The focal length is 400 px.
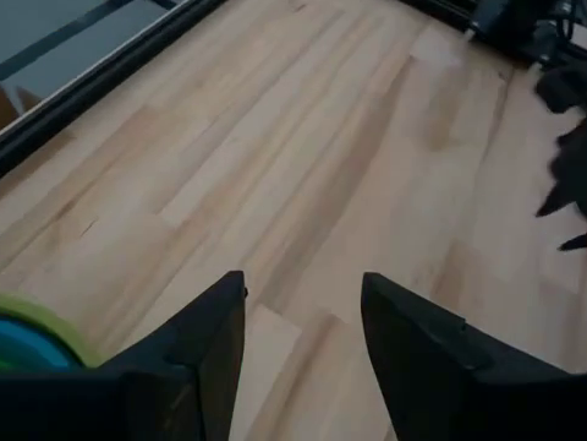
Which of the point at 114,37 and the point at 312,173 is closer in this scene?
the point at 312,173

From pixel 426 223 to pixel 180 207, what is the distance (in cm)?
24.7

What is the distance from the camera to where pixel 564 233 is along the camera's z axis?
17.62 inches

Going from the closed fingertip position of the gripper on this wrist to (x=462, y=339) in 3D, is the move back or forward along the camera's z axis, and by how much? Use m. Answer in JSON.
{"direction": "back", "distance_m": 0.040}

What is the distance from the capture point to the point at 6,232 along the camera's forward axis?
31.5 cm

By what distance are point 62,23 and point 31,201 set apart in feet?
5.525

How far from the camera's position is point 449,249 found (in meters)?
0.403

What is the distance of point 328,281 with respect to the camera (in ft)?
1.166

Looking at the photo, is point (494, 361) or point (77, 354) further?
point (77, 354)

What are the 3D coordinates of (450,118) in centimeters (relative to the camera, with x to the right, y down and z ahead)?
(19.7, -12.8, 50.7)

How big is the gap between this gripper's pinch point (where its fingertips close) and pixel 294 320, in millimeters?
230

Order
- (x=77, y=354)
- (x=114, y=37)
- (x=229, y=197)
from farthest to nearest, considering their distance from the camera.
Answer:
(x=114, y=37), (x=229, y=197), (x=77, y=354)

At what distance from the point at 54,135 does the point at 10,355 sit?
0.236 m

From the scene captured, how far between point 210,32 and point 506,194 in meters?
0.406

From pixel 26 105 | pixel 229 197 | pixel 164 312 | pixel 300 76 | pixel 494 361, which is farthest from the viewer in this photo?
pixel 26 105

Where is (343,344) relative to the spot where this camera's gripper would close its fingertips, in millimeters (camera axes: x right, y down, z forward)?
(36, 83, 219)

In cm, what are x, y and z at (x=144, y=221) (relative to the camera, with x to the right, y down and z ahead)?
(-13.2, 0.1, 34.6)

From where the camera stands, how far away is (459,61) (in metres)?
0.574

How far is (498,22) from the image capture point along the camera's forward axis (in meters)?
0.582

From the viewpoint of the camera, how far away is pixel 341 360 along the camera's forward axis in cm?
32.2

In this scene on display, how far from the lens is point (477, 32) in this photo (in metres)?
0.597

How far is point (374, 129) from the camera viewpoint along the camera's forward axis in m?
0.468

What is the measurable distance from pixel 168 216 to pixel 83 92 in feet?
0.521

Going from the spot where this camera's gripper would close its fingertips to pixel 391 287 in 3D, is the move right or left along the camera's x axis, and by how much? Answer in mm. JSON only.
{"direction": "right", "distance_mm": 19}

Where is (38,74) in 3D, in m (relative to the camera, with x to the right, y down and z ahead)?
(-0.968, -0.555, 1.451)

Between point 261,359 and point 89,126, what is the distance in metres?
0.280

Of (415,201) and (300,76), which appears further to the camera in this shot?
(300,76)
